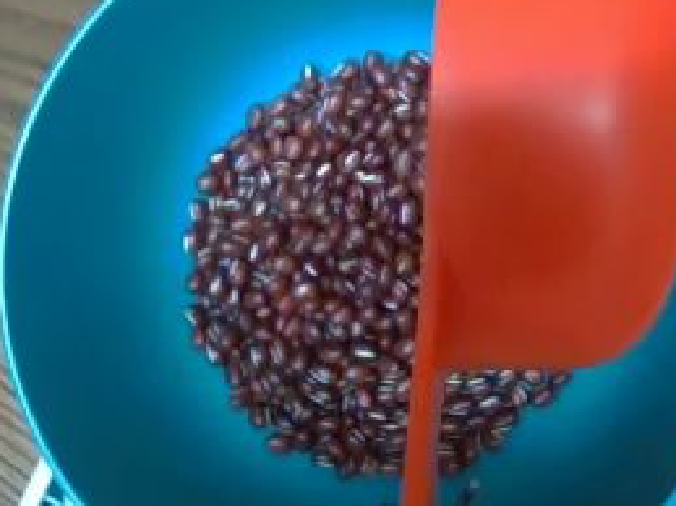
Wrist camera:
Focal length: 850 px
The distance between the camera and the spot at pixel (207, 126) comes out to 25 cm.
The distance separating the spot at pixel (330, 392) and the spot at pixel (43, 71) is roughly 16 cm.
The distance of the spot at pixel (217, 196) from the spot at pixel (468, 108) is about 17 cm.
